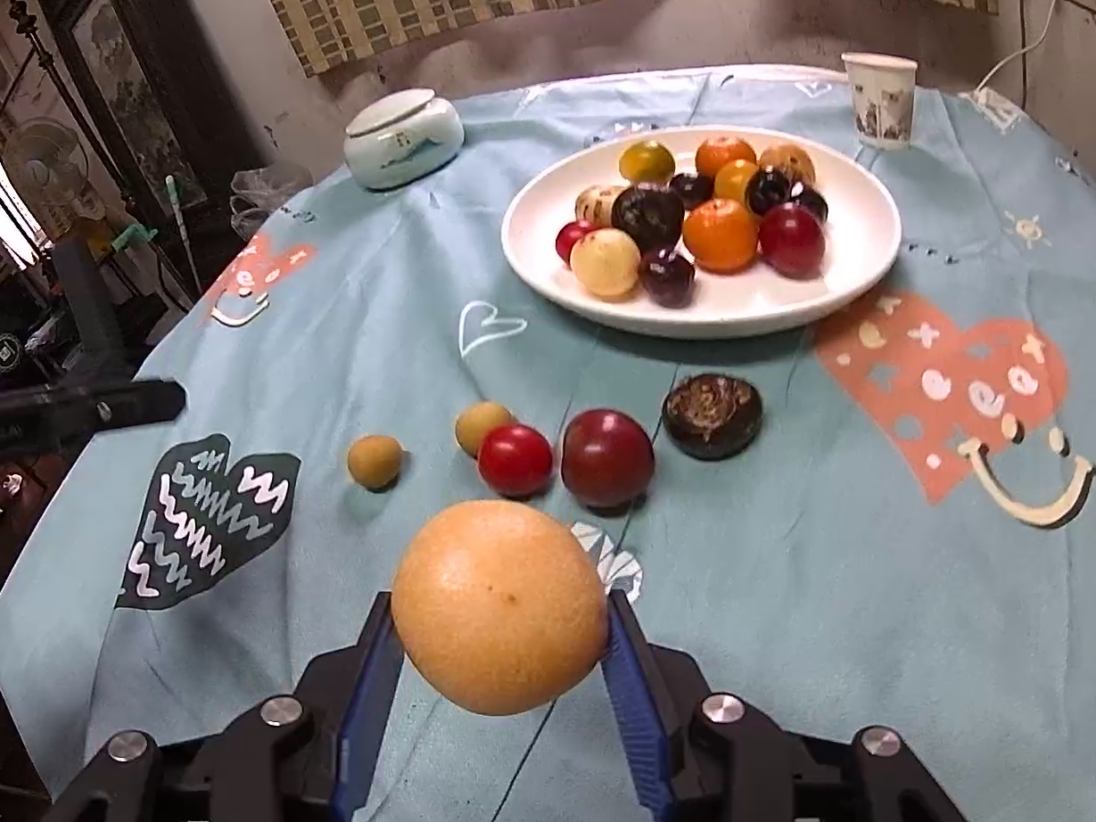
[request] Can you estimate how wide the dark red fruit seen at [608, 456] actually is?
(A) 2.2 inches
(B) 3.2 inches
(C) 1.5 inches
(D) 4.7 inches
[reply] C
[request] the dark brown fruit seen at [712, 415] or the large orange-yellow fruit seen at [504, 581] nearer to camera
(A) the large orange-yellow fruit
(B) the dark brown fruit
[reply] A
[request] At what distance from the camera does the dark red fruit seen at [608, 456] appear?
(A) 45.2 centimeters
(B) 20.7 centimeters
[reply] B
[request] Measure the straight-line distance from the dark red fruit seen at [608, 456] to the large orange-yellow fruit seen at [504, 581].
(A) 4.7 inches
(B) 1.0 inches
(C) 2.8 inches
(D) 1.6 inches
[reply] A
